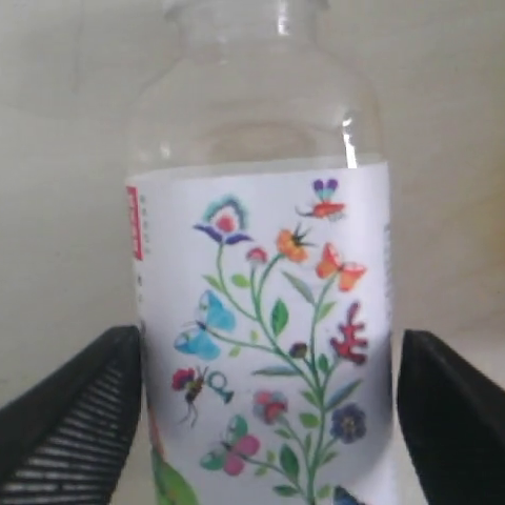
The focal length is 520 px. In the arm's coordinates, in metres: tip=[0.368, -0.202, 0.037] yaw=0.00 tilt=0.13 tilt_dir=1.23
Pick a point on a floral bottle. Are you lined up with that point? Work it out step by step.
Floral bottle: at (262, 317)
Spot straight below the gripper: (277, 367)
Gap right in the image ≈ -0.004 m
Gap up in the image ≈ 0.015 m
Image right, in the arm's axes = (cos(yaw), sin(yaw)) = (cos(0.00), sin(0.00)) = (1.000, 0.000)
Image up, in the arm's axes = (-sin(yaw), cos(yaw)) = (0.000, 1.000)
Move = gap right × image right + gap up × image up = -0.004 × (1.000, 0.000) + 0.015 × (0.000, 1.000) = (-0.004, 0.015) m
New position = tip + move = (0.368, -0.202) + (-0.004, 0.015) = (0.364, -0.187) m
Distance to move = √((-0.004)² + 0.015²) = 0.016 m
Lined up (within 0.02 m)? 0.016 < 0.02, so yes
